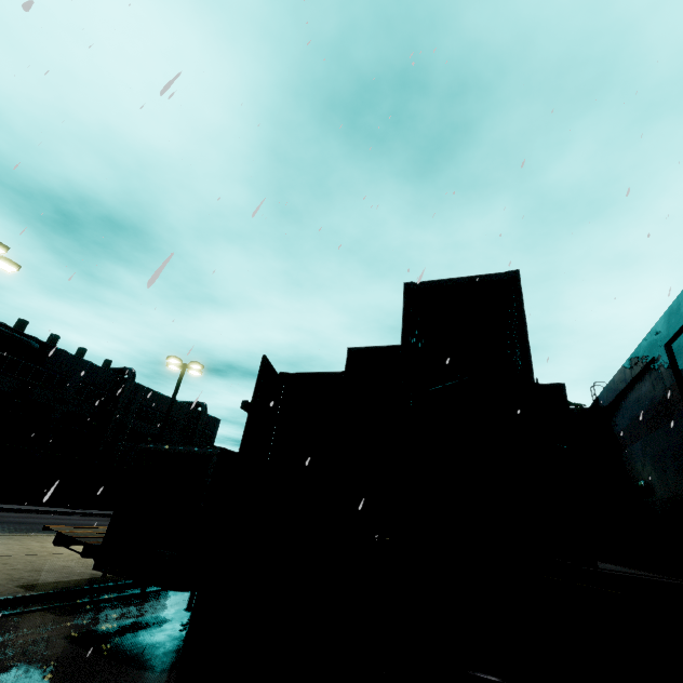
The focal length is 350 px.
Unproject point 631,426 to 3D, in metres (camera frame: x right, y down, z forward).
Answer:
(14.13, 4.12, 16.90)

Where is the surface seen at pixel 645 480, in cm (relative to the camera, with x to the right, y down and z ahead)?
(1384, 631, 1580)

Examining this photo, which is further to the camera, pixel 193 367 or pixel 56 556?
pixel 193 367

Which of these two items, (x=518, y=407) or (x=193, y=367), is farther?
(x=193, y=367)

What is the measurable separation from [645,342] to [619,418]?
581 cm

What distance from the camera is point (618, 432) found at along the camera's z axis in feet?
60.8

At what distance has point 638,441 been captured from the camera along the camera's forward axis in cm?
1631

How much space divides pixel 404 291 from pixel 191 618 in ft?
25.0

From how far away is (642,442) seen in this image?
15.9m

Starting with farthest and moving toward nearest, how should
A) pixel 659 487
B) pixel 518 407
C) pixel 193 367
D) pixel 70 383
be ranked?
pixel 70 383 > pixel 193 367 > pixel 659 487 > pixel 518 407

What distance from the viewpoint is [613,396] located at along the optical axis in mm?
18385

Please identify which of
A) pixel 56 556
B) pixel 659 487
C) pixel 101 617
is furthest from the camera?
pixel 659 487

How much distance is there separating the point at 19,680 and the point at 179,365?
1715 centimetres

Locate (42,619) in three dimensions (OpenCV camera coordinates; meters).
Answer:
(-7.01, 6.49, 8.15)

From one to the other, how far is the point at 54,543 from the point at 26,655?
4147 mm

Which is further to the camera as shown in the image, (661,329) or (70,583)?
(661,329)

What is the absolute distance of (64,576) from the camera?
10931 millimetres

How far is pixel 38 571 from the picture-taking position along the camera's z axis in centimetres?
1114

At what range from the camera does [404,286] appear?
27.4 ft

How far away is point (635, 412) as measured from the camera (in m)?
16.3

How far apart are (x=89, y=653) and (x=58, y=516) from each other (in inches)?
1328

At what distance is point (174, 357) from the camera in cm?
2041

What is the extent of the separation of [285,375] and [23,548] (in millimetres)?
15711
